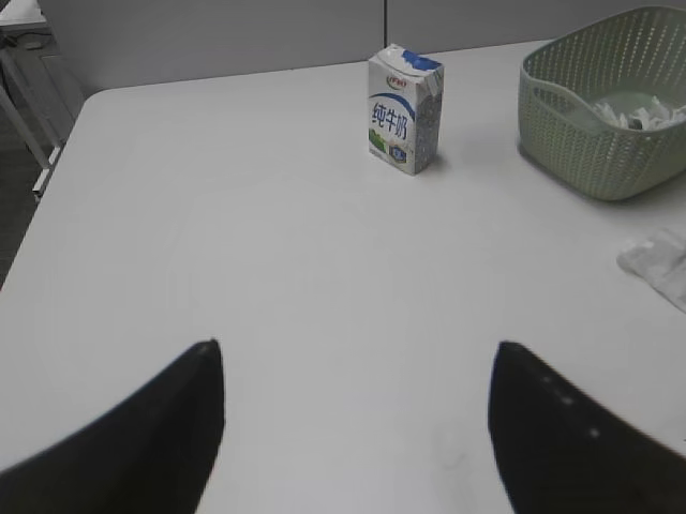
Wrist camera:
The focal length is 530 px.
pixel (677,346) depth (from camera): 36.6 cm
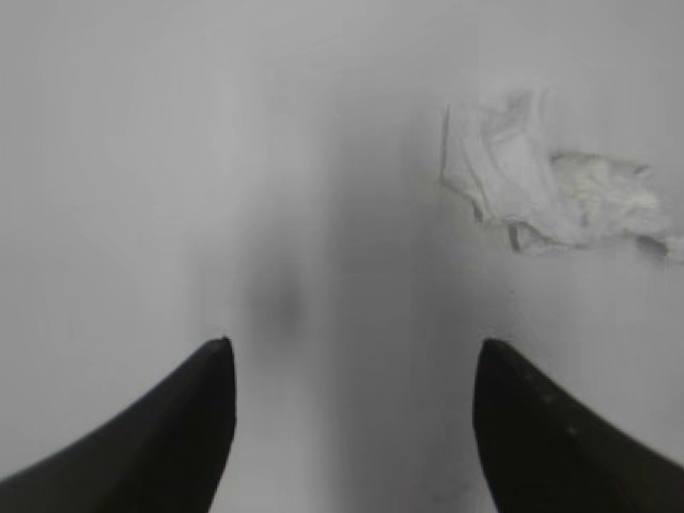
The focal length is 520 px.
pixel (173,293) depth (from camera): 20.3 cm
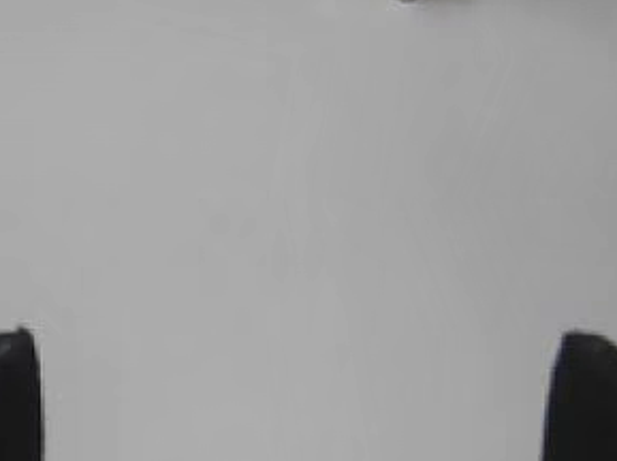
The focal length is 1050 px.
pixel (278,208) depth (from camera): 42.9 cm
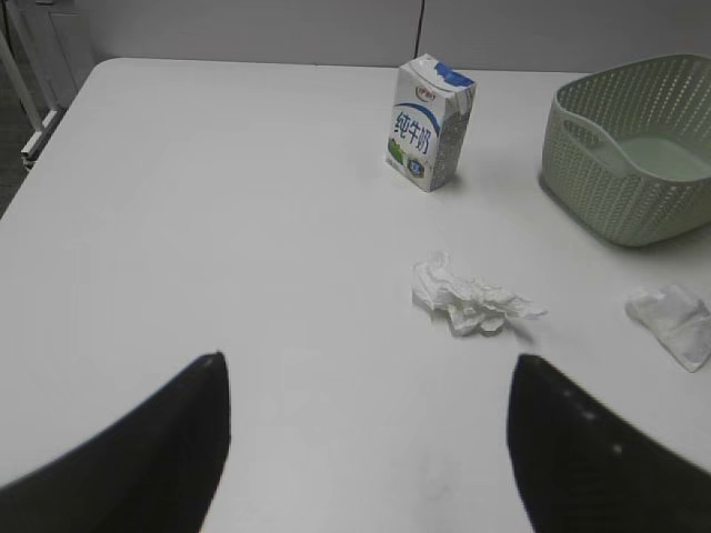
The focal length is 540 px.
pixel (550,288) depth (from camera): 43.7 cm
